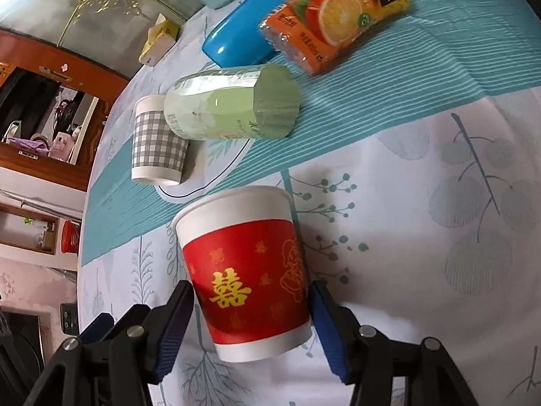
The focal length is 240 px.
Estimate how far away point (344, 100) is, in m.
0.144
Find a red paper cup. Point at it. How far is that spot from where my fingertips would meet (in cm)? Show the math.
Where the fingertips would meet: at (252, 288), depth ≈ 12.9 cm
Red paper cup: at (237, 238), depth ≈ 10.4 cm
Ahead = object depth − fingertip depth = 10.4 − 12.9 = -2.5 cm
Right of the fingertips ≈ -0.7 cm
Down from the fingertips ≈ -3.0 cm
Straight-line distance = √(ahead² + right² + down²) = √((-2.5)² + (-0.7)² + (-3.0)²) = 4.0 cm
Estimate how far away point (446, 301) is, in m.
0.085
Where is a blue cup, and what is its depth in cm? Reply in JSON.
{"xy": [235, 43], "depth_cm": 17.4}
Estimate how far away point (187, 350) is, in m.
0.188
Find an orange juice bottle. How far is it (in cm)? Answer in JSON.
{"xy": [308, 29], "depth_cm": 11.6}
